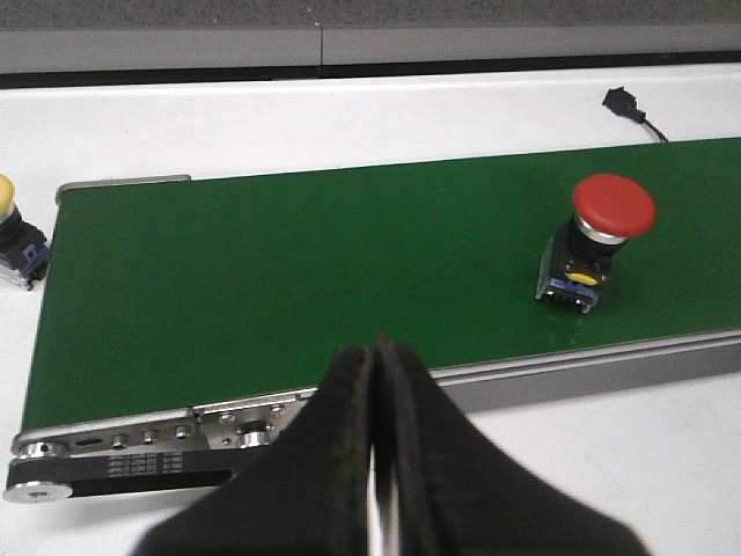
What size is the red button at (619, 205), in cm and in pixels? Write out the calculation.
Physical size ≈ 3.7 cm
Edges: (574, 205), (654, 205)
Size in pixels = 654 − 574 = 80 px
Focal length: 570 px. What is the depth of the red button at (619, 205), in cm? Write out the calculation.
Depth = focal length × physical size / size in pixels = 570 × 3.7 / 80 = 26.4 cm
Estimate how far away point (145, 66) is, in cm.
50.5
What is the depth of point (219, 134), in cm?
47.9
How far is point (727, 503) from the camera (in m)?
0.333
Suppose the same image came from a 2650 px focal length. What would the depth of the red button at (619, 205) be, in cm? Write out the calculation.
Depth = focal length × physical size / size in pixels = 2650 × 3.7 / 80 = 122.6 cm
